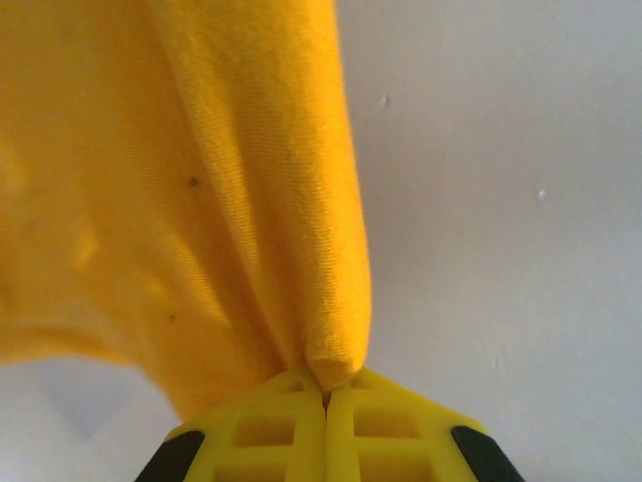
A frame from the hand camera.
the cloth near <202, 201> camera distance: 115 millimeters.
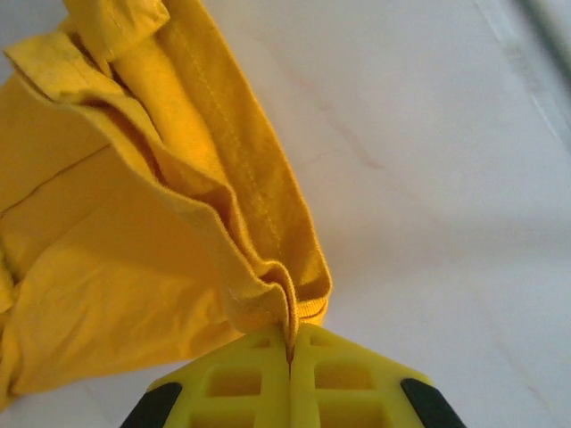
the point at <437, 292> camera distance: 162 millimeters.
